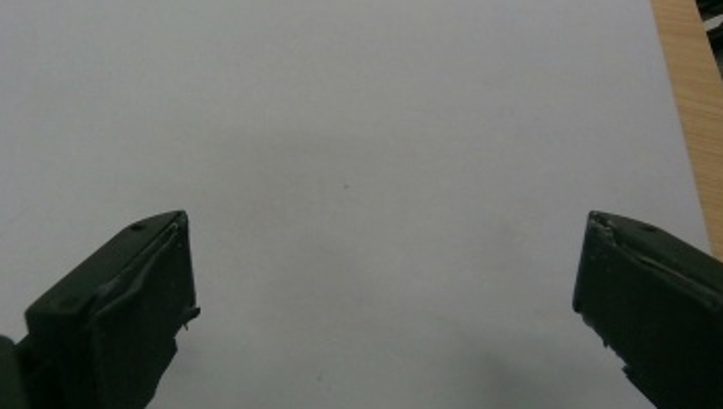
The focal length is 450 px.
Query: How much distance lies between the spot at (87, 147) and the spot at (275, 308), point to point in mm? No need to be exact. Leave out the unit.
Result: 92
Query: What depth does the camera see the spot at (496, 354) at in mm? No need to be exact. Leave out the unit.
Result: 126
Query: delta depth the spot at (275, 308) vs the spot at (678, 286) in mm? No need to be exact. Leave out the unit.
Result: 58
Query: Need the closer of the spot at (87, 147) and the spot at (374, 56) to the camera.
Result: spot at (87, 147)
Query: What's the z-distance of the spot at (536, 81) from the camera in mm? No need to be exact. Leave out the unit.
Result: 186
